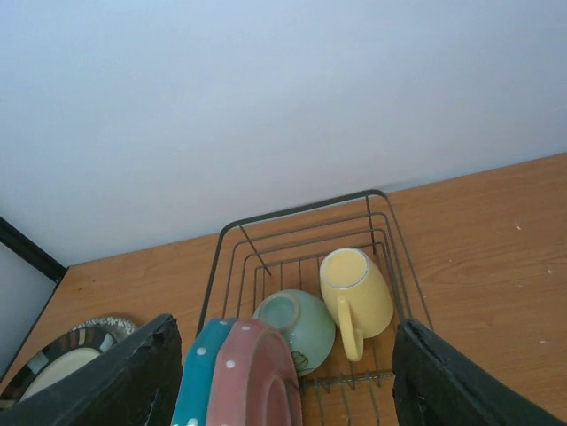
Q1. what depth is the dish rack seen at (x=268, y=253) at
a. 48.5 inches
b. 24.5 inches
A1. b. 24.5 inches

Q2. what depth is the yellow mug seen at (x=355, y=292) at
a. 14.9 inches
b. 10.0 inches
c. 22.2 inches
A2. a. 14.9 inches

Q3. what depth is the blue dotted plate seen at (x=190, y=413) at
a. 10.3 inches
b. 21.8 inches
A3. a. 10.3 inches

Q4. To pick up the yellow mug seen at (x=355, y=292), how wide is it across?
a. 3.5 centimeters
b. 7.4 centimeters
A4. b. 7.4 centimeters

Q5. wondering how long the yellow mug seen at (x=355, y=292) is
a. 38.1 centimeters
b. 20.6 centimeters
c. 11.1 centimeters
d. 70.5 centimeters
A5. c. 11.1 centimeters

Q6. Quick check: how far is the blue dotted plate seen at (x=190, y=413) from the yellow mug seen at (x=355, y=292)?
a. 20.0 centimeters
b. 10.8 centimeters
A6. a. 20.0 centimeters

